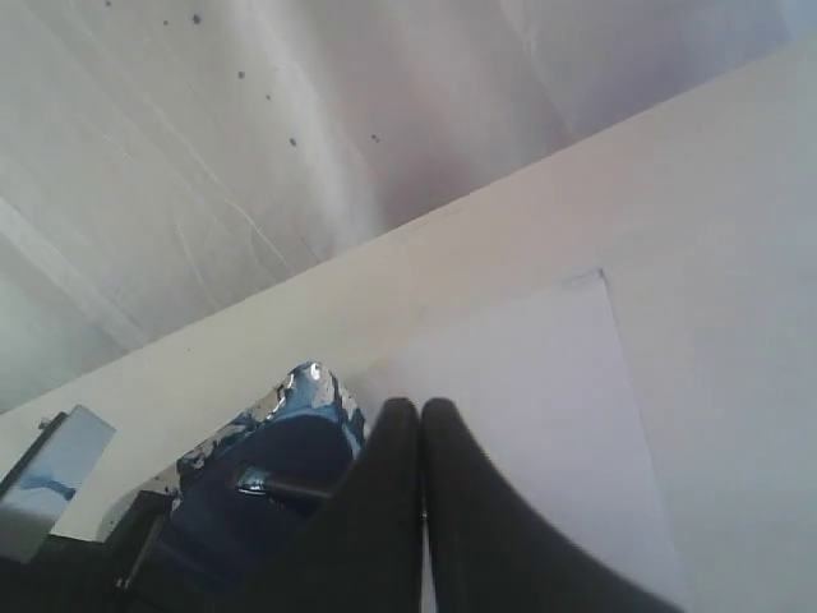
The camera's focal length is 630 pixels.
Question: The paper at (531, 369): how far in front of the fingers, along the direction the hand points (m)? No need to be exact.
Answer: About 0.28 meters, forward only.

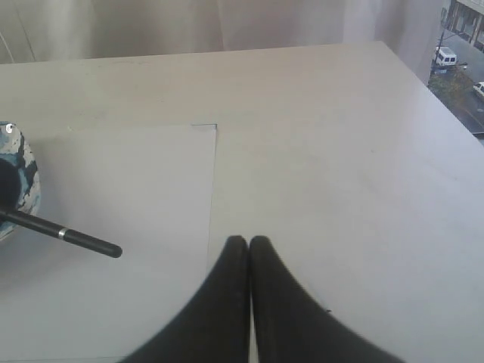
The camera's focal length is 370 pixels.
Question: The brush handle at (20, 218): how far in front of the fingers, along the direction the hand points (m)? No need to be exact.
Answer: About 0.17 meters, forward only.

